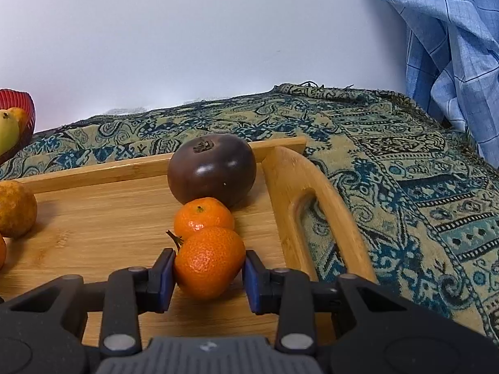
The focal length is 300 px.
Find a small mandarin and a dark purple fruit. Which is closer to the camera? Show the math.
Small mandarin: at (209, 266), depth ≈ 12.2 cm
Dark purple fruit: at (212, 168), depth ≈ 20.3 cm
Depths: 12.2 < 20.3
Closer: small mandarin
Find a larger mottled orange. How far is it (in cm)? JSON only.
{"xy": [9, 207], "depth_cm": 21.1}
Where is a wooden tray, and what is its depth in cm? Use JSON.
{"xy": [99, 215], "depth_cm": 24.2}
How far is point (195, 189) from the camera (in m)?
0.207
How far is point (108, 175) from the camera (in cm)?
28.1
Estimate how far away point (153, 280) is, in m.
0.101
